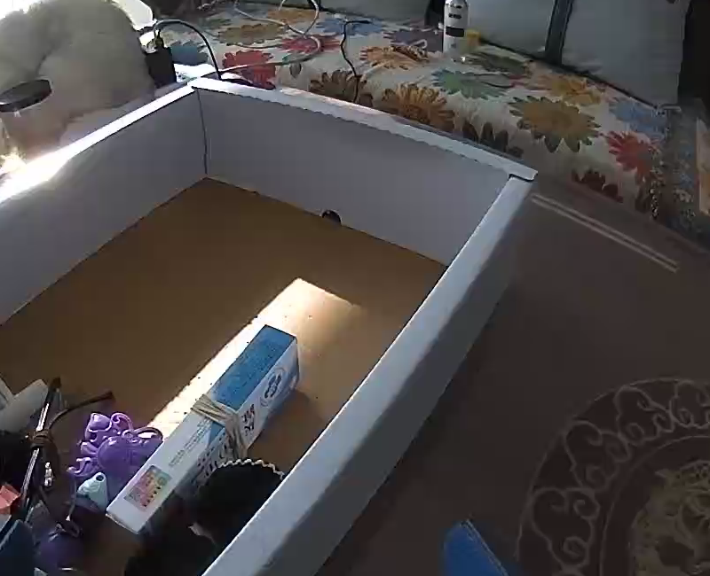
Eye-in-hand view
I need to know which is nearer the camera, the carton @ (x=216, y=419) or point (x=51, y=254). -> The closer one is the carton @ (x=216, y=419).
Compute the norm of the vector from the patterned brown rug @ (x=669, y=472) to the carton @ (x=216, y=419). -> Around 29.4 cm, point to point.
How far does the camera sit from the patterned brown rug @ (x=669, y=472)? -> 30.9 cm.
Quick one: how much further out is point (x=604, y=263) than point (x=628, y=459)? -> 15.0 cm farther.
